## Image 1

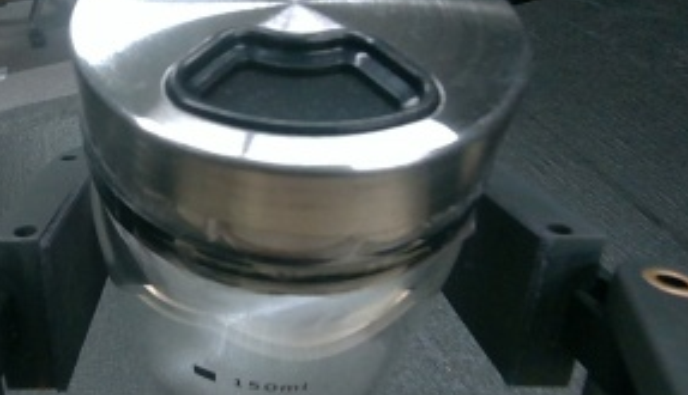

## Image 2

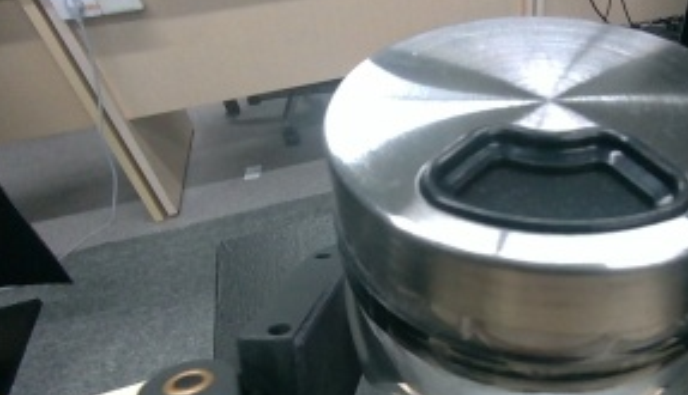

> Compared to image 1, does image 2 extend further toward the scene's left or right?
left
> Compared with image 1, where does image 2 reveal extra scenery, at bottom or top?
top
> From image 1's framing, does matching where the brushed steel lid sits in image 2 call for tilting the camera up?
yes
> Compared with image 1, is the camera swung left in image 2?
yes
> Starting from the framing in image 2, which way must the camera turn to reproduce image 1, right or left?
right
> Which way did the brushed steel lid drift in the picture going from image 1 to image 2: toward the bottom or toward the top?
toward the bottom
